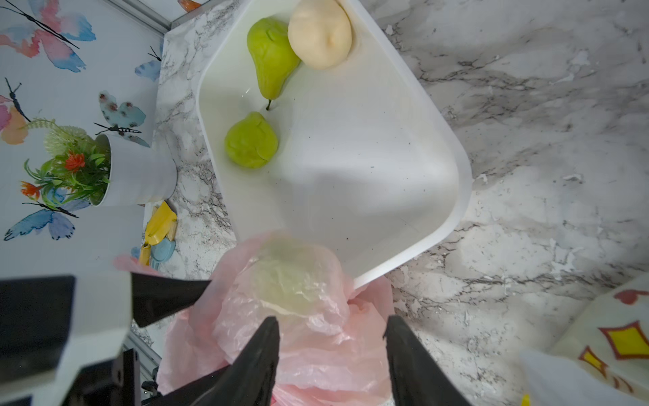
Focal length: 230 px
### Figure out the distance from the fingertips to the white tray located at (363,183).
19.7 cm.

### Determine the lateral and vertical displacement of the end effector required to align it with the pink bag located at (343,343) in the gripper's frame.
1.0 cm to the right; 5.3 cm down.

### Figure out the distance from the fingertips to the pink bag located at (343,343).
6.1 cm.

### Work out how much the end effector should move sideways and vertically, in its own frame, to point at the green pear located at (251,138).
10.2 cm to the left; 2.3 cm up.

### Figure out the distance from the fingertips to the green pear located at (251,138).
26.3 cm.

